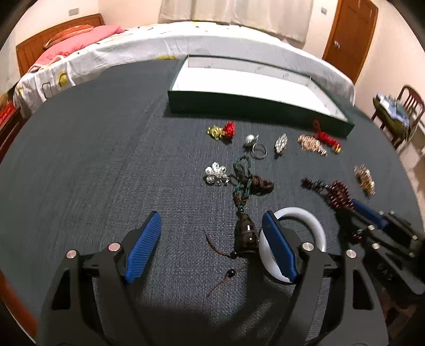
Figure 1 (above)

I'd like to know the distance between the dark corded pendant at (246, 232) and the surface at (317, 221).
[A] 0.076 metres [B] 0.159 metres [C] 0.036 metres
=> A
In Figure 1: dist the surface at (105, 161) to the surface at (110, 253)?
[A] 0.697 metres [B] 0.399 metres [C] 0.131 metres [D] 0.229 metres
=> C
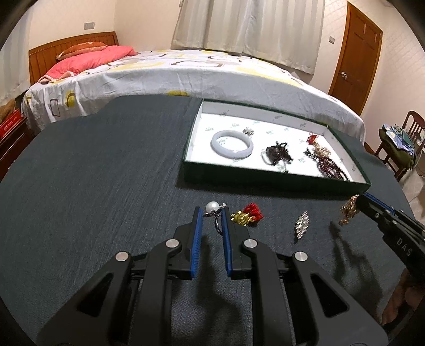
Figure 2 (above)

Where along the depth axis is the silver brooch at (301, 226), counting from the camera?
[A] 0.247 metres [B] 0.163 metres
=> B
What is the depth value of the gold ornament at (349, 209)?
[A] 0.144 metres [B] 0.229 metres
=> A
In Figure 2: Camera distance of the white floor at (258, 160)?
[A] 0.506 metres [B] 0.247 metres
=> B
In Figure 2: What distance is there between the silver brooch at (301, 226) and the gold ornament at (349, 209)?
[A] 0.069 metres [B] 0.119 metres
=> A
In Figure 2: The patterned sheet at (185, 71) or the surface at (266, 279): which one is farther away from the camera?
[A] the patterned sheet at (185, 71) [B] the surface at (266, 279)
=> A
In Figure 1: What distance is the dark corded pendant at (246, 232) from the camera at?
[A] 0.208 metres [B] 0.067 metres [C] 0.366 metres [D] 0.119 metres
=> D
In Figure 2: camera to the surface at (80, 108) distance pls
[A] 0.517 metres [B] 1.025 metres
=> A
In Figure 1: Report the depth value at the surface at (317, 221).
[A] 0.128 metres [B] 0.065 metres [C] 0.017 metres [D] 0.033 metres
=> A
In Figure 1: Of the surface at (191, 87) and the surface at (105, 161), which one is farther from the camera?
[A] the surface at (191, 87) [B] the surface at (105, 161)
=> A
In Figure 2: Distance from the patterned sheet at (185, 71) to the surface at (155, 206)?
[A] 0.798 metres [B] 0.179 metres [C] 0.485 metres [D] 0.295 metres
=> C
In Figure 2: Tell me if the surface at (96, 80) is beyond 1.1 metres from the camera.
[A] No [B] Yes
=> A
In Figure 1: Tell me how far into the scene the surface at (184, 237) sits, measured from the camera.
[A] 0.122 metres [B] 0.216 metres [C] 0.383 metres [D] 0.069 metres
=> A
